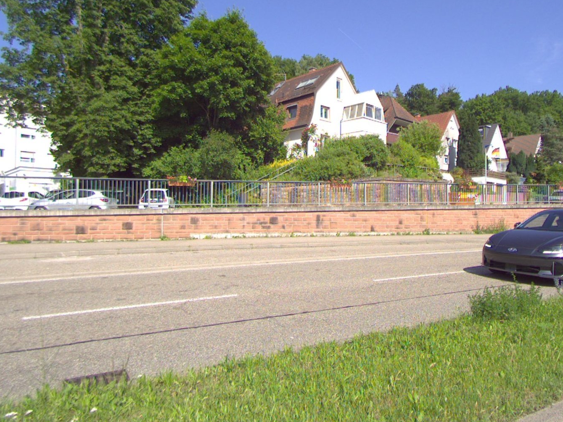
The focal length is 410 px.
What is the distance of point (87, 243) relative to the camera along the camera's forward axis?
12.2 m

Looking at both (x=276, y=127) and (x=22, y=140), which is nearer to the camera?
(x=276, y=127)

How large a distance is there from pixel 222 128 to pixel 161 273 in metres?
21.7

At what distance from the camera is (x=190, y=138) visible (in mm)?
28956

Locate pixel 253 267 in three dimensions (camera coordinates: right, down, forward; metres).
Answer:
(-0.62, 1.21, 9.36)

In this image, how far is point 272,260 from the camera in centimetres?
1035

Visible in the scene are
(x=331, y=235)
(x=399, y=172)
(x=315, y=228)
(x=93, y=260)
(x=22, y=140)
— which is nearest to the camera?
(x=93, y=260)

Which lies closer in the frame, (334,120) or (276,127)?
(276,127)

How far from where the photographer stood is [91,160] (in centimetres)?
2843

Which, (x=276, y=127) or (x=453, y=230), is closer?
(x=453, y=230)

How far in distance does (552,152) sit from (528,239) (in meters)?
72.5

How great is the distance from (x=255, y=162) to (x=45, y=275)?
2304cm

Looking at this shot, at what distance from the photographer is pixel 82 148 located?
26.8m

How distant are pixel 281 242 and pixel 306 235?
2.21 m

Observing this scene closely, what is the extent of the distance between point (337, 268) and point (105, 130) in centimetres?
2140

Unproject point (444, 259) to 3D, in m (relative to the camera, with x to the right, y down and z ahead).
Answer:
(4.31, 1.25, 10.87)

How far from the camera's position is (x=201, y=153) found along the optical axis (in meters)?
24.6

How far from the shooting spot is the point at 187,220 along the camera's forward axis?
15.4 meters

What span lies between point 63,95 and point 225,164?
1319cm

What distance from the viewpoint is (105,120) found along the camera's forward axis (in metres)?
25.5

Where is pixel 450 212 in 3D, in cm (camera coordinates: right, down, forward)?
(824, 7, 1993)

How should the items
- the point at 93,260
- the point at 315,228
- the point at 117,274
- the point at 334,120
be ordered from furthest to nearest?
the point at 334,120 → the point at 315,228 → the point at 93,260 → the point at 117,274

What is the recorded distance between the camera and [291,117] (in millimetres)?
35104
